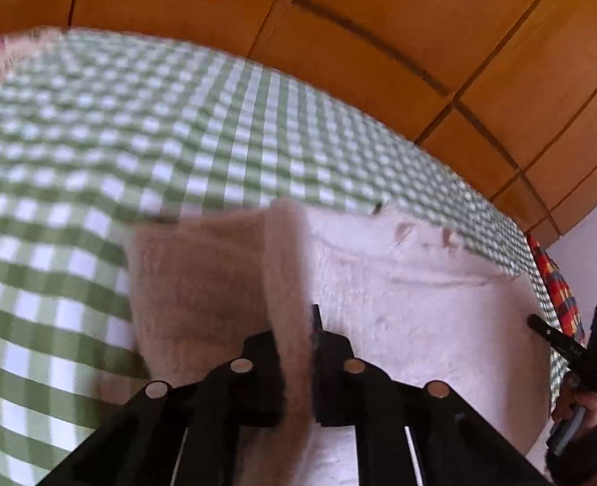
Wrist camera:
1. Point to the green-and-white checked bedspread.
(160, 136)
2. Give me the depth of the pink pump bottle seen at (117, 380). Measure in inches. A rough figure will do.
I can't find the pink pump bottle in this picture.
